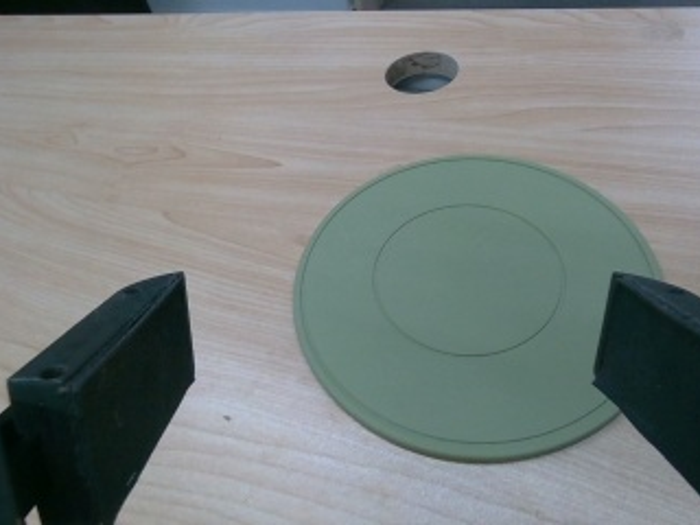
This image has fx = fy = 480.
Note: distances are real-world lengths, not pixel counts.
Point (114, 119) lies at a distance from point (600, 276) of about 347 mm.
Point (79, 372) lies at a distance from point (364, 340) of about 149 mm.
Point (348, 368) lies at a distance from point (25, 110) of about 376 mm.
